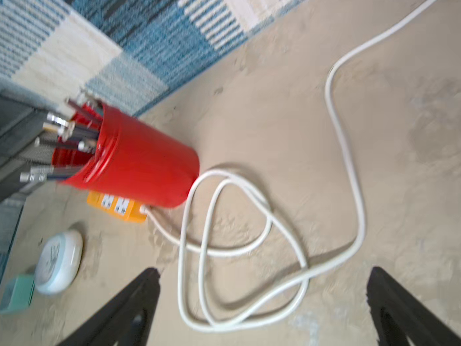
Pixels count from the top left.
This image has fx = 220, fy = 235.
The distance from the gripper fingertips to the red pencil cup located at (142,165) is what? -> 25.2 cm.
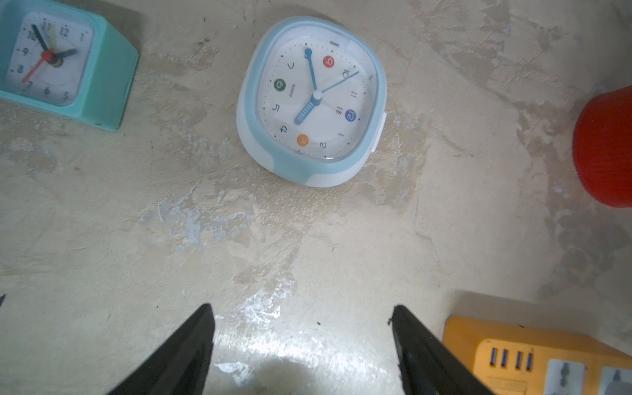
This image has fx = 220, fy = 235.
The distance from the gripper fingertips to the small teal square clock located at (69,61) is what? -> 18.8 cm.
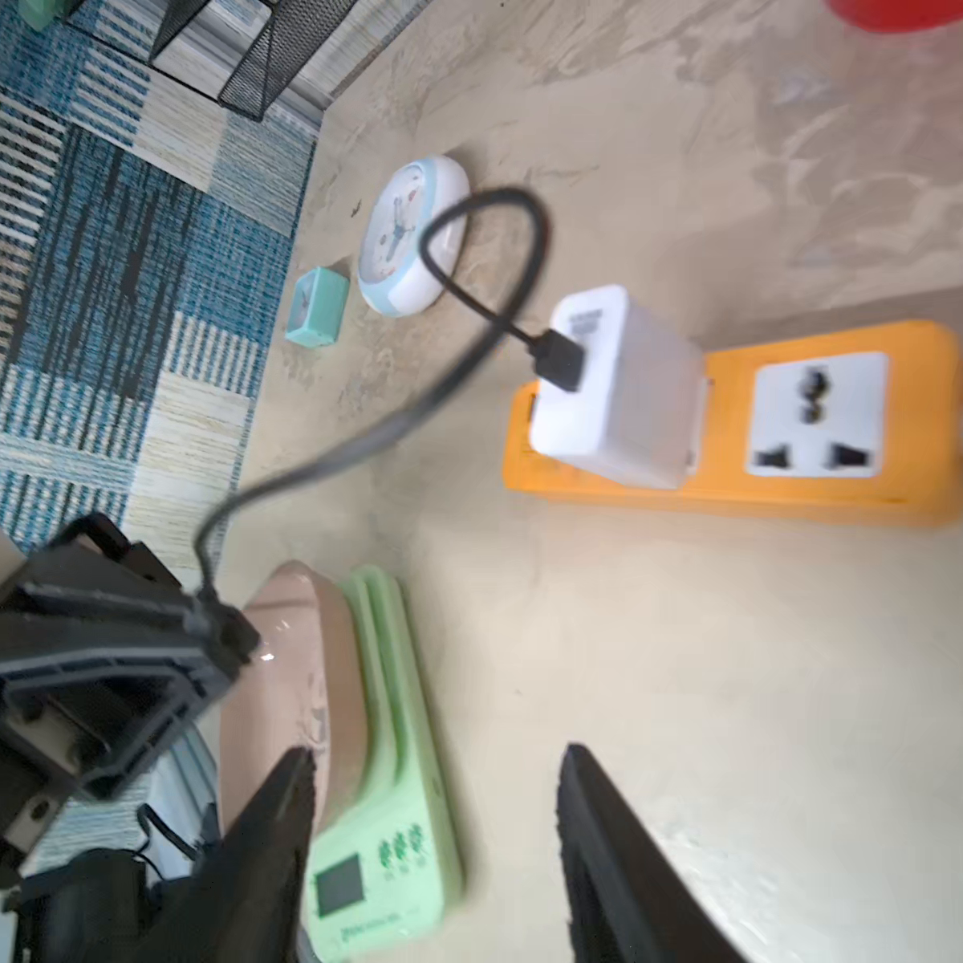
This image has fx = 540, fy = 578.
The distance from the gripper fingertips to the white charger block located at (624,429) is what? -> 11.2 cm.
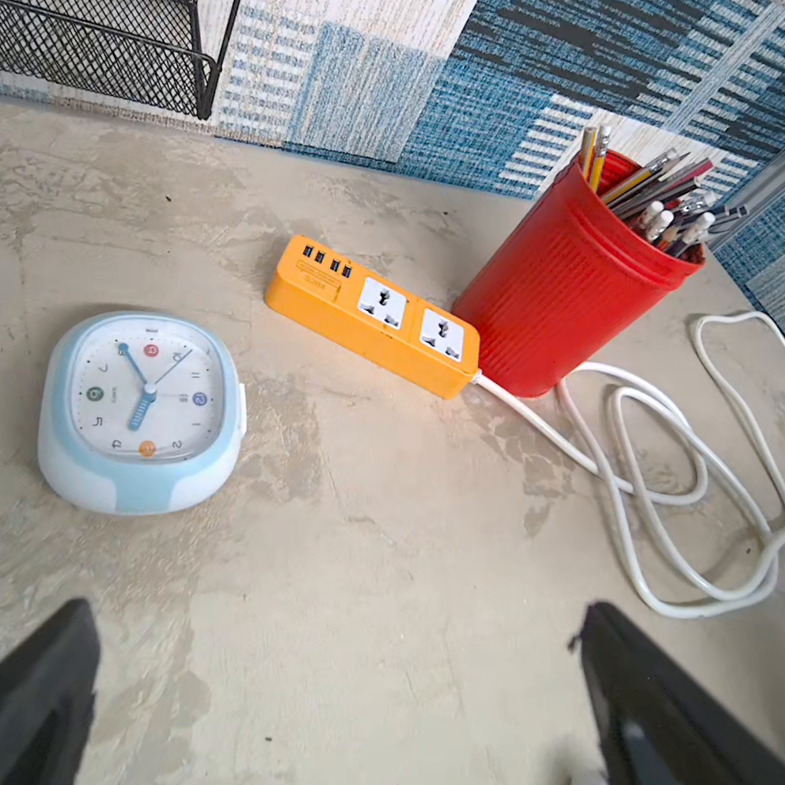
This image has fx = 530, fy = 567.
The distance from the gripper fingertips to the white-blue clock located at (142,415) is what? -> 19.3 cm.
